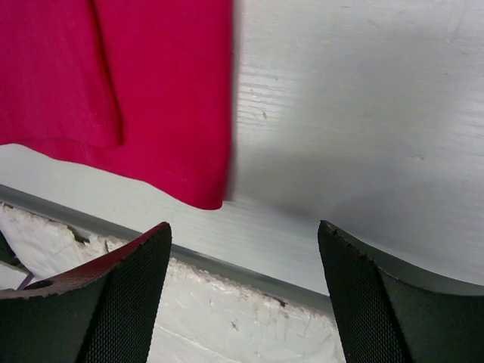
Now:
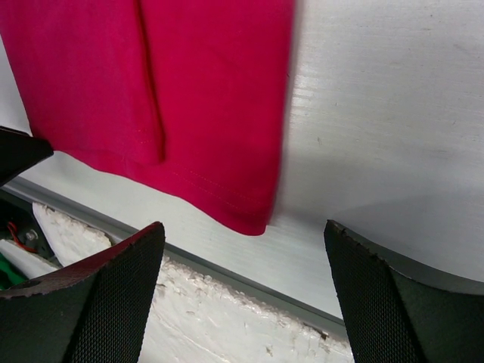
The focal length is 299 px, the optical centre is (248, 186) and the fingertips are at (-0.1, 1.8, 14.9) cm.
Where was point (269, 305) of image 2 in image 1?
[232, 280]
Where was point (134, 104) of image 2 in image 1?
[89, 88]
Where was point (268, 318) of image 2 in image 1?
[231, 292]
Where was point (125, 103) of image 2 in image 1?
[80, 88]
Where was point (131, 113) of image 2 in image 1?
[86, 96]
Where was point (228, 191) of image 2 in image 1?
[186, 170]
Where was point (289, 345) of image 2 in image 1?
[252, 317]
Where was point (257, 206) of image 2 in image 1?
[212, 181]
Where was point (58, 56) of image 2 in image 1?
[8, 43]
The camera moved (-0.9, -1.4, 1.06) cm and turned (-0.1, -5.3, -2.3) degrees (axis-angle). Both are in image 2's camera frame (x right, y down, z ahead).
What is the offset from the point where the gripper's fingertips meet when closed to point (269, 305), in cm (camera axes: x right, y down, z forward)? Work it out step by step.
Match in image 1: (232, 280)
Lens distortion: small
Corrected for the turn = (232, 280) rotated by (0.1, 5.3, 2.3) degrees = (256, 279)
Parallax in y = 279 − 305 = -26 px
Pixels from centre = 279 − 186 = 93 px
Depth = (focal length × move down − pixels from centre × move ahead) / parallax = (299 × (-1.4) − 93 × 1.06) / (-26) = (-418.6 − 98.58) / (-26) = -517.18 / (-26) = 19.9 cm
Right of the camera = (x − centre x) × depth / focal length = (269 − 248) × 19.9 / 299 = 1.4 cm
Down from the camera = (y − centre y) × depth / focal length = (305 − 186) × 19.9 / 299 = 7.9 cm
Offset = (right, down, depth) − fingertips = (1.4, 7.9, 19.9) − (-0.1, 1.8, 14.9) = (1.5, 6.1, 5.0) cm
Would the fingertips close on that exact spot? no
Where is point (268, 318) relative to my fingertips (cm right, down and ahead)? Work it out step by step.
Match in image 1: (231, 292)
Lens distortion: small
Corrected for the turn = (231, 292) rotated by (0.1, 5.3, 2.3) degrees = (254, 291)
Parallax in y = 291 − 318 = -27 px
Pixels from centre = 291 − 186 = 105 px
Depth = (focal length × move down − pixels from centre × move ahead) / parallax = (299 × (-1.4) − 105 × 1.06) / (-27) = (-418.6 − 111.3) / (-27) = -529.9 / (-27) = 19.6 cm
Right of the camera = (x − centre x) × depth / focal length = (268 − 248) × 19.6 / 299 = 1.3 cm
Down from the camera = (y − centre y) × depth / focal length = (318 − 186) × 19.6 / 299 = 8.7 cm
Offset = (right, down, depth) − fingertips = (1.3, 8.7, 19.6) − (-0.1, 1.8, 14.9) = (1.4, 6.9, 4.7) cm
Would the fingertips close on that exact spot? no
